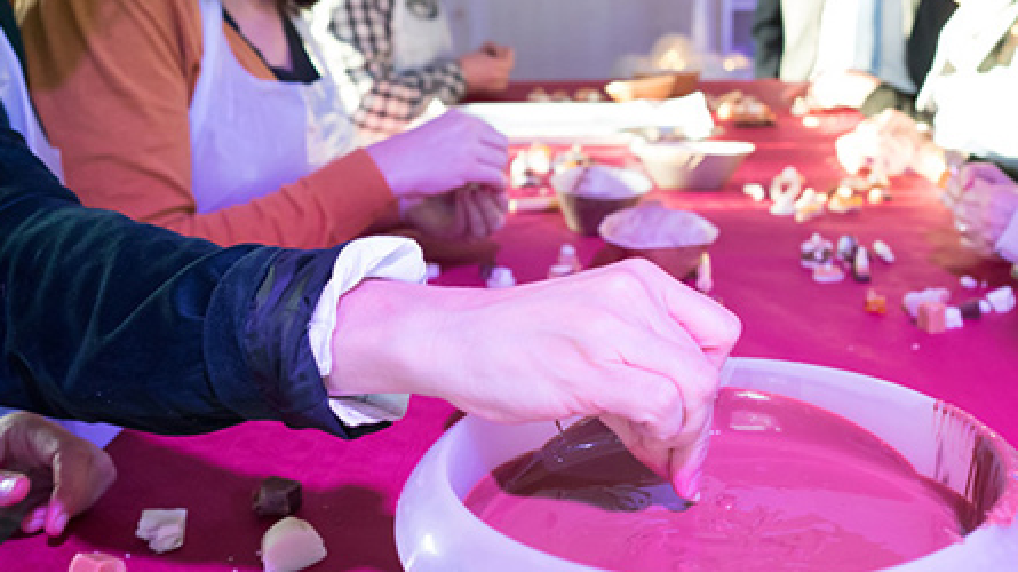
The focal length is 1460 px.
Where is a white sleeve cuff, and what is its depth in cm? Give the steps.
Position in the image: (328, 314)
Opposite edges: (348, 424), (374, 236)
Span in pixels = √((374 - 348)² + (424 - 236)²) = 190 px
Actual span ≈ 10.7 cm
Depth = focal length · actual span / span in pixels = 1460 · 10.7 / 190 = 82.2 cm
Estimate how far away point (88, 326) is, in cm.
84.9
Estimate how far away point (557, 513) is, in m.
0.837
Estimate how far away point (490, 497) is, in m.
0.849
